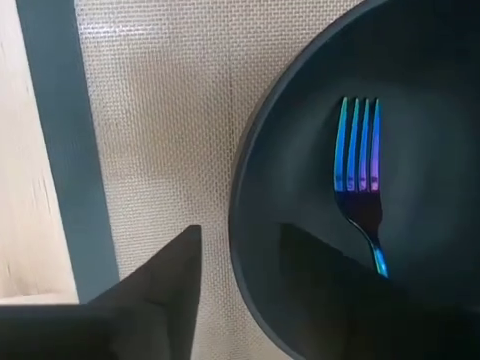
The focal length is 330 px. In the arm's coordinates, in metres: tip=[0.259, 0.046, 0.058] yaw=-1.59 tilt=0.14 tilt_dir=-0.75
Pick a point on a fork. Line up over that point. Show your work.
Fork: pixel (357, 140)
Where the gripper would land: (238, 226)
Error right in the image: about 0.059 m
Error up in the image: about 0.028 m
Image right, in the arm's axes = (cos(yaw), sin(yaw)) = (cos(-1.59), sin(-1.59)) = (-0.019, -1.000)
Image up, in the arm's axes = (-sin(yaw), cos(yaw)) = (1.000, -0.019)
Move = error right * image right + error up * image up = 0.059 * (-0.019, -1.000) + 0.028 * (1.000, -0.019) = (0.027, -0.060) m
Goal = tip + move = (0.259, 0.046) + (0.027, -0.060) = (0.286, -0.014) m
Length of the move = sqrt(0.027^2 + (-0.060)^2) = 0.066 m
Lined up already (within 0.02 m)? 0.066 >= 0.02, so no
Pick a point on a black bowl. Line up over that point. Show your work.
Black bowl: pixel (455, 150)
Where the gripper would land: (238, 226)
Error right in the image: about 0.110 m
Error up in the image: about 0.023 m
Image right, in the arm's axes = (cos(yaw), sin(yaw)) = (cos(-1.59), sin(-1.59)) = (-0.019, -1.000)
Image up, in the arm's axes = (-sin(yaw), cos(yaw)) = (1.000, -0.019)
Move = error right * image right + error up * image up = 0.110 * (-0.019, -1.000) + 0.023 * (1.000, -0.019) = (0.021, -0.110) m
Goal = tip + move = (0.259, 0.046) + (0.021, -0.110) = (0.280, -0.064) m
Length of the move = sqrt(0.021^2 + (-0.110)^2) = 0.112 m
Lined up already (within 0.02 m)? 0.112 >= 0.02, so no
